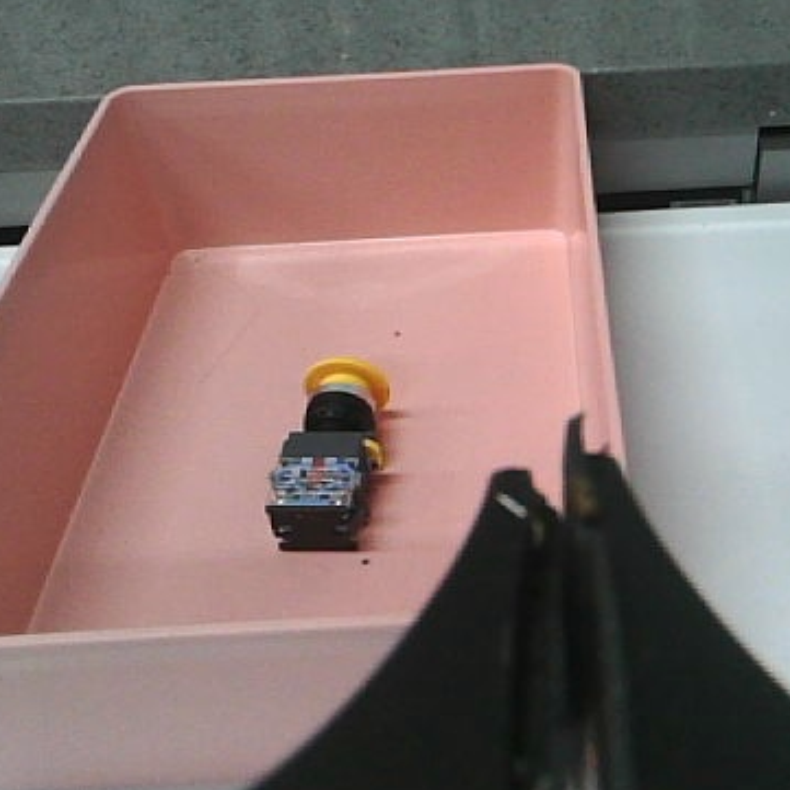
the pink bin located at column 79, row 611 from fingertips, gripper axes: left: 0.183 meters, down: 0.208 meters, forward: 0.247 meters
